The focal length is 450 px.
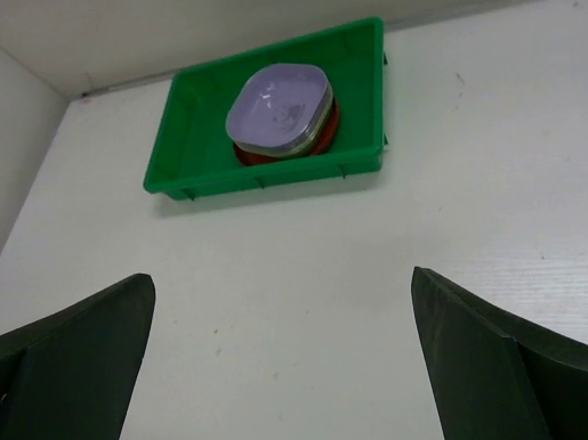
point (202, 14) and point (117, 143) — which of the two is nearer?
point (202, 14)

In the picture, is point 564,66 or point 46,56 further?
point 46,56

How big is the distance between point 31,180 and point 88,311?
40.33 inches

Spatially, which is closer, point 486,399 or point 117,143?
point 486,399

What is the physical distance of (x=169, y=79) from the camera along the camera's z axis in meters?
0.900

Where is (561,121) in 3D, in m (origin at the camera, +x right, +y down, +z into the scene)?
(0.318, -0.117, 0.530)

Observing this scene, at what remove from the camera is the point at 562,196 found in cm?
49.0

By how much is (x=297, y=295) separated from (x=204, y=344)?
14.0 centimetres

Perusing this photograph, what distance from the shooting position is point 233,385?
21.49 inches

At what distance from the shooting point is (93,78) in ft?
3.249

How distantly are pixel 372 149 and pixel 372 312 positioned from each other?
19.4cm

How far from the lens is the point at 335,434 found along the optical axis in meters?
0.473

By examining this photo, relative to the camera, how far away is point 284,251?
1.981 ft

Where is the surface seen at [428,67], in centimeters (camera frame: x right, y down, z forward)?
(19.5, -22.0, 64.9)

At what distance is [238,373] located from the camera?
0.551 metres

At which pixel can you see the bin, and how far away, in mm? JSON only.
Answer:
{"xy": [200, 139], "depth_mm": 771}

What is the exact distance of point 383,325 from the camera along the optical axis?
506mm

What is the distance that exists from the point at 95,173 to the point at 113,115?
0.141 metres
